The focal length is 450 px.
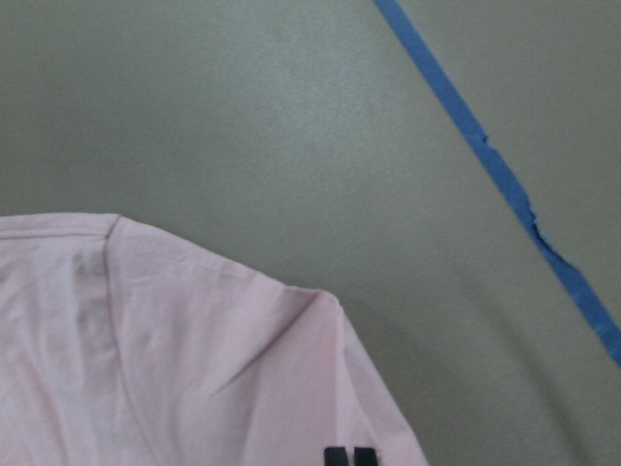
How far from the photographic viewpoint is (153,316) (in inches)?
8.38

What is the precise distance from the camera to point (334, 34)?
23.3cm

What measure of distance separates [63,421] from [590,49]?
1.009ft

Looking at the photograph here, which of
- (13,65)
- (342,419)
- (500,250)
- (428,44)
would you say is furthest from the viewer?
(13,65)

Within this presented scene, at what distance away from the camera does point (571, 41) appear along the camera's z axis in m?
0.220

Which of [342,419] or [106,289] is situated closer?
[342,419]

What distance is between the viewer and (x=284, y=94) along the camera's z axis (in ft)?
0.752

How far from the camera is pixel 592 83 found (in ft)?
0.706

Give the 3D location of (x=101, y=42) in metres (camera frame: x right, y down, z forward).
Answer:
(-0.115, -0.104, 0.245)

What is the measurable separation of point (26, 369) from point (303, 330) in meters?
0.134

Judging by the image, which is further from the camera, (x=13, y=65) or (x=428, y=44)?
(x=13, y=65)

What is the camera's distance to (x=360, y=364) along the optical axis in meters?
0.193

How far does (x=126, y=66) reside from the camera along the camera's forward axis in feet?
0.790

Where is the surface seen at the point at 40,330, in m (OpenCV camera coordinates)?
(-0.131, 0.048, 0.216)

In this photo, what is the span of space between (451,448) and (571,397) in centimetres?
5.6

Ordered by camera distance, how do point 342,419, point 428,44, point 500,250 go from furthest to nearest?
point 428,44, point 500,250, point 342,419

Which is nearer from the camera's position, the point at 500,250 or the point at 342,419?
the point at 342,419

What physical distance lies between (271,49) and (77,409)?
0.654ft

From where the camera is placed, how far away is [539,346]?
0.642 feet

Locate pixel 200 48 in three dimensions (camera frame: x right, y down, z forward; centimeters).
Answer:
(-5.9, -9.8, 23.9)

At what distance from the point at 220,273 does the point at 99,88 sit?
12.2 centimetres

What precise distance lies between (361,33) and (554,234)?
0.448ft

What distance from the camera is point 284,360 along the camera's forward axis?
0.203 meters
